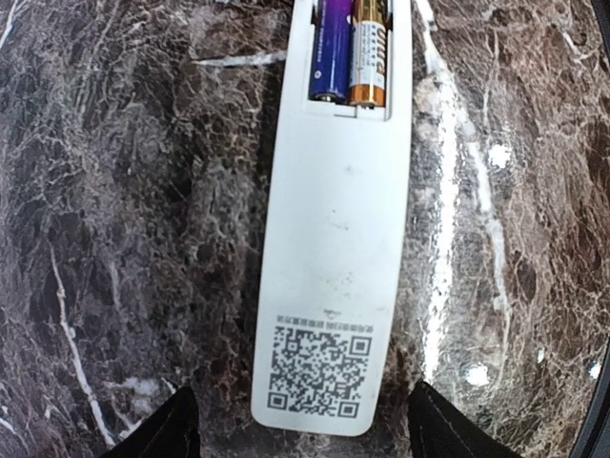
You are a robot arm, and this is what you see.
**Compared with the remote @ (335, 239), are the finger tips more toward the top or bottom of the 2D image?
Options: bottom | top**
bottom

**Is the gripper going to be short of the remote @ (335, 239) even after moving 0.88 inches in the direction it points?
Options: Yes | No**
No

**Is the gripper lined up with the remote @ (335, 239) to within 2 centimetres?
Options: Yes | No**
No

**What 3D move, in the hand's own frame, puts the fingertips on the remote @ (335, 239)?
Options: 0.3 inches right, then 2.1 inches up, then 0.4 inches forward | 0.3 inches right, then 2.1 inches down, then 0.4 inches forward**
0.3 inches right, then 2.1 inches up, then 0.4 inches forward

